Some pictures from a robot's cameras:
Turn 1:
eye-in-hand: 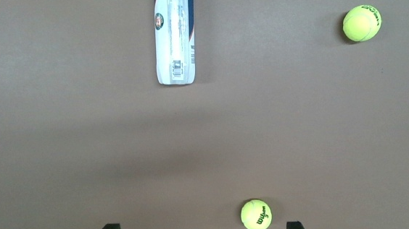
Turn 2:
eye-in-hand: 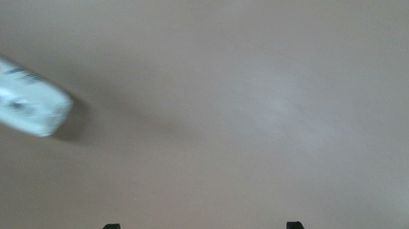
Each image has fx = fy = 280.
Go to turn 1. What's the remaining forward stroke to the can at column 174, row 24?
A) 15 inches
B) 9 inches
A
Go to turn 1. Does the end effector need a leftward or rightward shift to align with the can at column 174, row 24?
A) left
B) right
A
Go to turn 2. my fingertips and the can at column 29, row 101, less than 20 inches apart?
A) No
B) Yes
B
